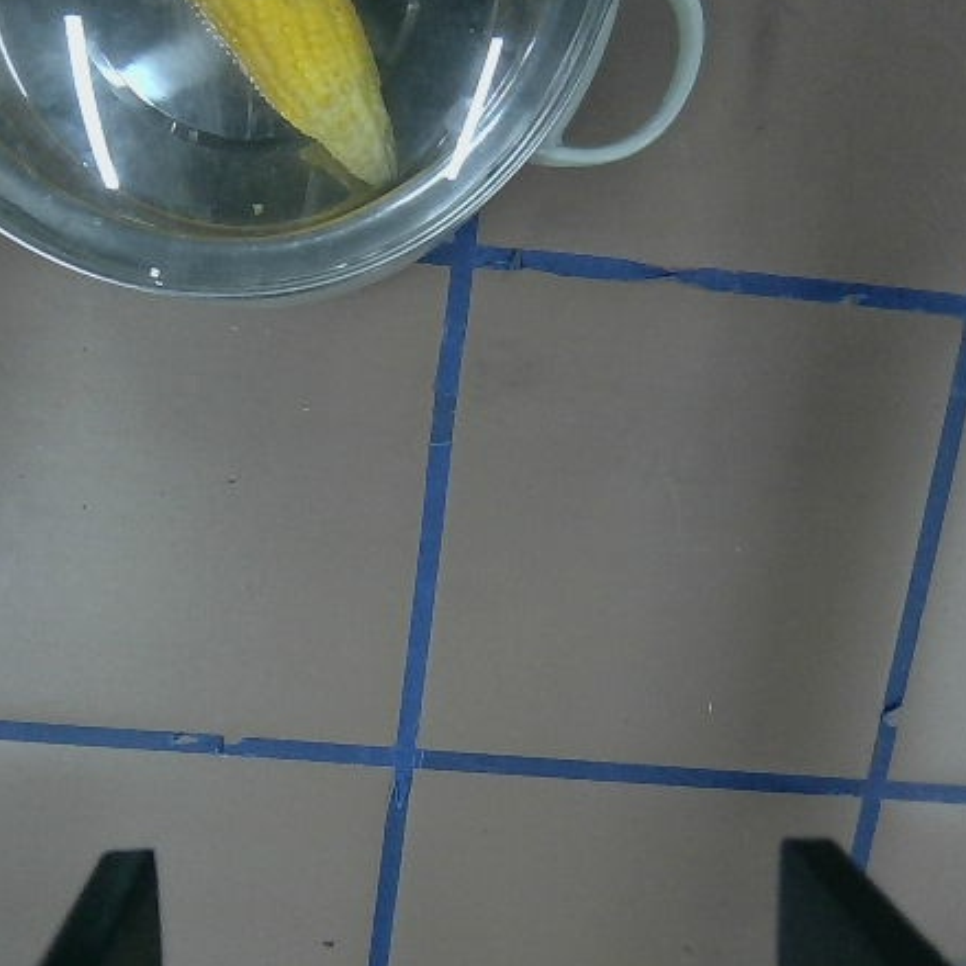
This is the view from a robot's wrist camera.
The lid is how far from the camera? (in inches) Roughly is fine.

approx. 16 inches

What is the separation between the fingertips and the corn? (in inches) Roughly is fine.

approx. 11 inches

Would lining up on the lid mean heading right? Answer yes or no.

no

